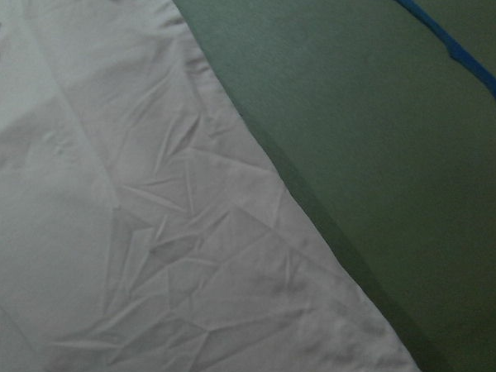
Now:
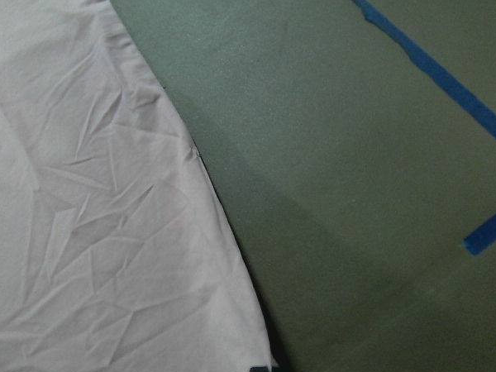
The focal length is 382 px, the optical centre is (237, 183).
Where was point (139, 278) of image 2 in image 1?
[215, 300]
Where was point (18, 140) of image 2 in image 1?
[98, 158]
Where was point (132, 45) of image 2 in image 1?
[210, 71]
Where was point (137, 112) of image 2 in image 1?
[215, 137]
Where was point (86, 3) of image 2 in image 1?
[164, 25]
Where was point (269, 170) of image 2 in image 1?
[346, 204]
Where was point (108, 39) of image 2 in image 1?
[187, 63]
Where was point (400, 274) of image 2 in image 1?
[478, 317]
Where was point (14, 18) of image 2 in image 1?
[93, 37]
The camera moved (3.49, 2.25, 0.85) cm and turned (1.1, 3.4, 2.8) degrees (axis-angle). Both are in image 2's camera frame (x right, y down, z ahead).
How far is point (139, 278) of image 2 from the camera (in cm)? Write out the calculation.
Same point in image 1: (215, 300)
Lens distortion: small
With the camera's turn undone = (215, 300) rotated by (-1.1, -3.4, -2.8) degrees = (198, 310)
Disparity in x = 198 - 139 = 59 px
Pixels from centre = 198 - 237 = -39 px
Depth = (focal length * move right - pixels from centre * move ahead) / disparity = (382 * 3.49 - (-39) * 0.85) / 59 = (1333.18 - (-33.15)) / 59 = 1366.33 / 59 = 23.2 cm
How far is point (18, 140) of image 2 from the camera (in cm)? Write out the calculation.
Same point in image 1: (98, 158)
Lens distortion: small
With the camera's turn undone = (98, 158) rotated by (-1.1, -3.4, -2.8) degrees = (71, 172)
Disparity in x = 71 - 18 = 53 px
Pixels from centre = 71 - 237 = -166 px
Depth = (focal length * move right - pixels from centre * move ahead) / disparity = (382 * 3.49 - (-166) * 0.85) / 53 = (1333.18 - (-141.1)) / 53 = 1474.28 / 53 = 27.8 cm
